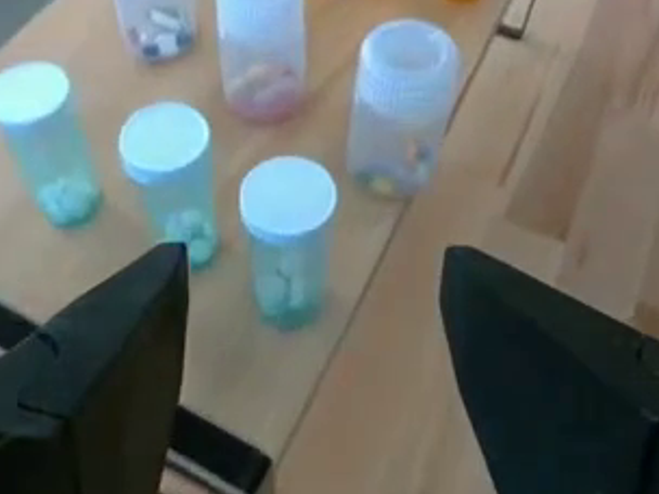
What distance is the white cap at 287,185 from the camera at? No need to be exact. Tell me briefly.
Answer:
The depth is 19cm.
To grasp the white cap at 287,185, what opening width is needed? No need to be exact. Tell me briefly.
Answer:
I'd say 3cm.
